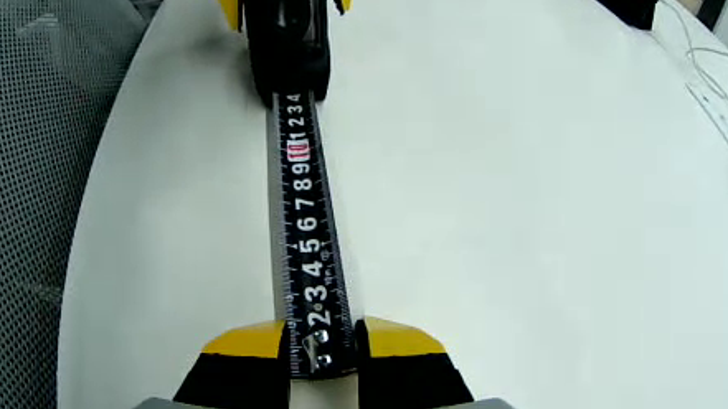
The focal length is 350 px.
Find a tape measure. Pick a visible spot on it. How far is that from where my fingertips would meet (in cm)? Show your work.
Where the fingertips would meet: at (324, 318), depth ≈ 12.5 cm
Tape measure: at (302, 210), depth ≈ 14.7 cm
Forward = object depth - fingertip depth = 14.7 - 12.5 = 2.2 cm
Right of the fingertips ≈ -0.9 cm
Down from the fingertips ≈ -4.0 cm
Total distance = √(forward² + right² + down²) = √(2.2² + (-0.9)² + (-4.0)²) = 4.7 cm
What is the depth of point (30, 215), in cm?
15.0
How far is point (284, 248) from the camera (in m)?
0.14
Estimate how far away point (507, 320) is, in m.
0.12
